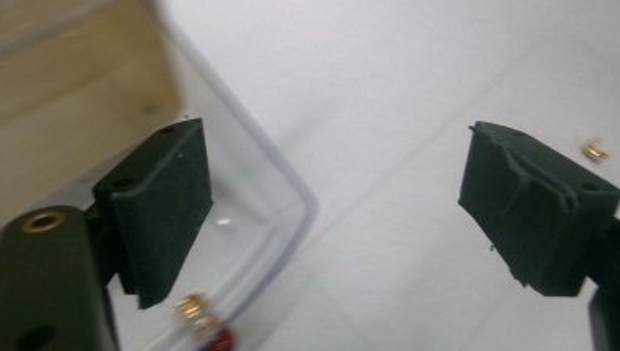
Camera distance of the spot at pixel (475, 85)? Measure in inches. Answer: 10.1
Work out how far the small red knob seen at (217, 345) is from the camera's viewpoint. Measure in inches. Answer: 5.4
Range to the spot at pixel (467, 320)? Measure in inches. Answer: 7.3
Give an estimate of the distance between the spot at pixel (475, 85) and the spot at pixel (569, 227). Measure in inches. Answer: 8.2
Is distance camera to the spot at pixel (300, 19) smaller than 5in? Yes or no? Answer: No.
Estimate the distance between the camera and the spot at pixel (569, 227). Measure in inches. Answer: 2.8
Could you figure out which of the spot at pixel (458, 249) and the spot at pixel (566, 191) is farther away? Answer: spot at pixel (458, 249)
